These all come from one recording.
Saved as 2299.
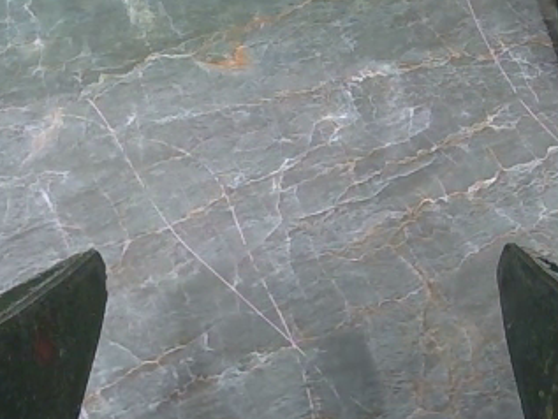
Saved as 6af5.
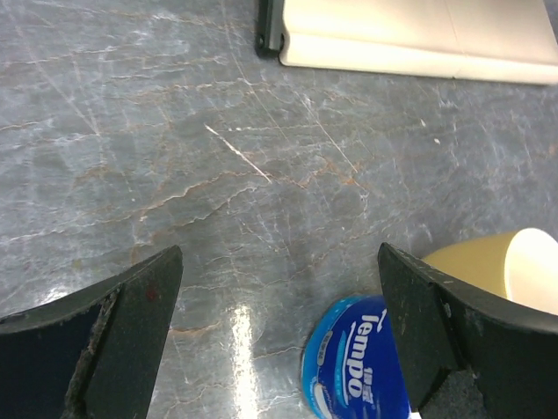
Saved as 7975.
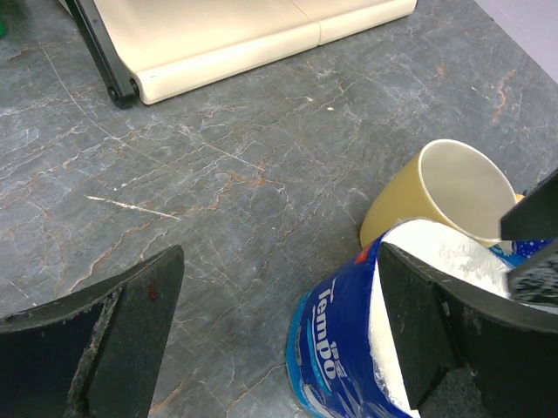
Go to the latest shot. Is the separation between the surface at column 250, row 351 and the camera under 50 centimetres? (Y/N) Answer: Y.
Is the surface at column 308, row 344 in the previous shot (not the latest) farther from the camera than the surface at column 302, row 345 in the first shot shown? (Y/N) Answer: Y.
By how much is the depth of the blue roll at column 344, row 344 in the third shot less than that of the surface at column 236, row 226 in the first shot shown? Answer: 8.1 centimetres.
